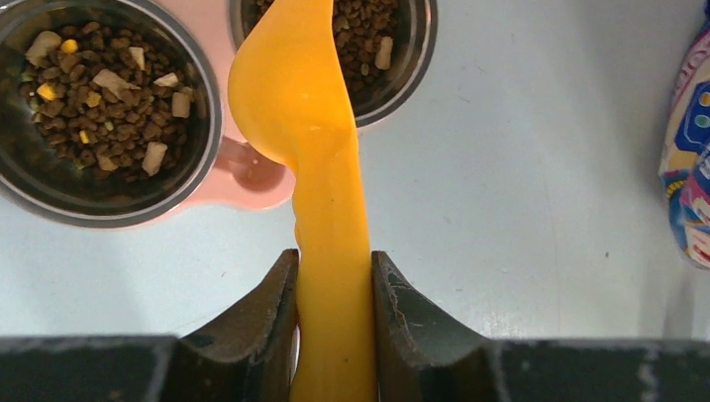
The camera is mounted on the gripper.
Query: What distance is the pet food at 87,87 from the camera at, in cm? Digits only.
Result: 23.5
Query: Which of the spot at 330,217 or the spot at 207,84 is the shorter distance from the camera?
Result: spot at 330,217
Query: Give me the range from the camera to the yellow plastic scoop at 305,117. (in cm) Digits only.
Result: 14.4
Query: How much is the distance from the pet food at 87,87 to the yellow plastic scoop at 305,117, in cm? Digits only.
Result: 16.5
Query: What's the z-distance of the spot at 680,245 from the camera, in cm? Digits only.
Result: 39.9
